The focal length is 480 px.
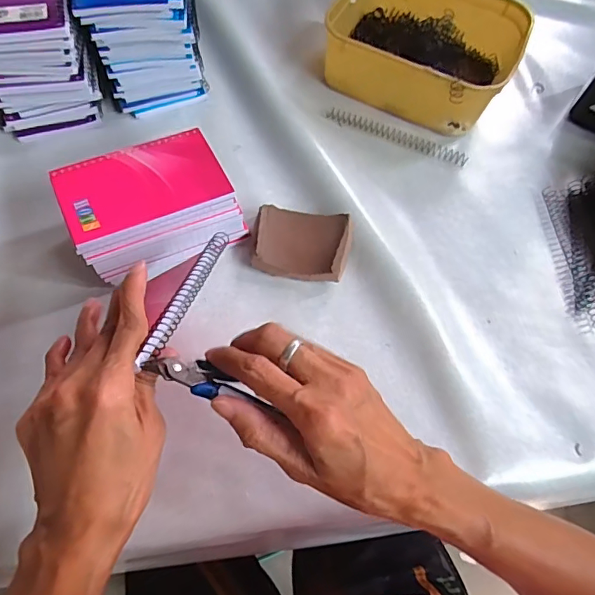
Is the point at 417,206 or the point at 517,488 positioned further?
the point at 417,206

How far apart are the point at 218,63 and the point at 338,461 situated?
0.482 meters

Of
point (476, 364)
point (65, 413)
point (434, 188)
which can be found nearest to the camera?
point (65, 413)

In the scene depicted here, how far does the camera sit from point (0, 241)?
43.8cm

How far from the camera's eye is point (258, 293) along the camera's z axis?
0.435 metres

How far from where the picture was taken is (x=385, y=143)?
53.8 cm

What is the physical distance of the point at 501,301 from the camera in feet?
1.492

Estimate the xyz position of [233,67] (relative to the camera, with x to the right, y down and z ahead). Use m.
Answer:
(-0.072, -0.256, 0.557)

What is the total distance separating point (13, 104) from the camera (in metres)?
0.462

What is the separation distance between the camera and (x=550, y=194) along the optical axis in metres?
0.521

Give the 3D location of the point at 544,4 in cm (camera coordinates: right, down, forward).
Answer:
(36.3, -43.0, 75.8)

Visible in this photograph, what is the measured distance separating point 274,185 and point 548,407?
1.043 ft

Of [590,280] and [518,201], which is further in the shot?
[518,201]

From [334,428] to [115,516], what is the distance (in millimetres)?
117

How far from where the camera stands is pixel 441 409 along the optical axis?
1.301 feet

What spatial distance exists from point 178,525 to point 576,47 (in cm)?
75.1

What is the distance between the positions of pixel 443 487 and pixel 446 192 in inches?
13.30

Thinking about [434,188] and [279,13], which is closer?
[434,188]

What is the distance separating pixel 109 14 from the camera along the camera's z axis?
1.440 feet

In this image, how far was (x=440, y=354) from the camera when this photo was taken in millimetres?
415

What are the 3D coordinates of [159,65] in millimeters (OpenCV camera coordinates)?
(-139, -233, 498)

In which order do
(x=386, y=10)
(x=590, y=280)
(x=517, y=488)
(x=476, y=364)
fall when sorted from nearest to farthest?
(x=517, y=488) < (x=476, y=364) < (x=590, y=280) < (x=386, y=10)

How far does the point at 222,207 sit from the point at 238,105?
0.186 m
